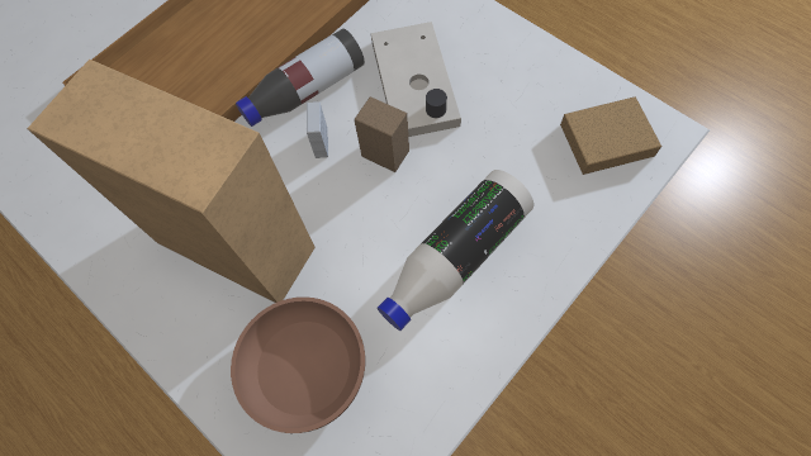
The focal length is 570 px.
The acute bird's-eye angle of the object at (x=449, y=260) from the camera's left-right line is 47 degrees.
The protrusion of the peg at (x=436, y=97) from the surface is 2.1 centimeters.
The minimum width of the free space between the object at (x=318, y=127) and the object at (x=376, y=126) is 3.6 centimeters.
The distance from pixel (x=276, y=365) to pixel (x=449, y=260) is 18.5 centimeters.
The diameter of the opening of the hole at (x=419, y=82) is 2.2 centimeters.
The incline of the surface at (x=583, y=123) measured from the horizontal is 0 degrees.
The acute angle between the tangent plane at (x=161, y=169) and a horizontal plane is 0 degrees.
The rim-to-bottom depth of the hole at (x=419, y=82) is 0.9 centimeters.
